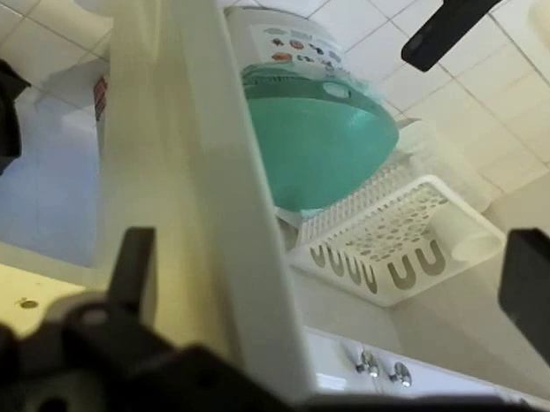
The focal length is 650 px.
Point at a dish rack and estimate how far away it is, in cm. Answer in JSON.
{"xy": [404, 232], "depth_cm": 154.7}
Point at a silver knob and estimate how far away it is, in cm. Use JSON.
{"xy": [400, 377], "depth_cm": 76.8}
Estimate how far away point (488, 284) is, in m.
1.491
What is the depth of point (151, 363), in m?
0.096
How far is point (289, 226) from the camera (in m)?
1.403
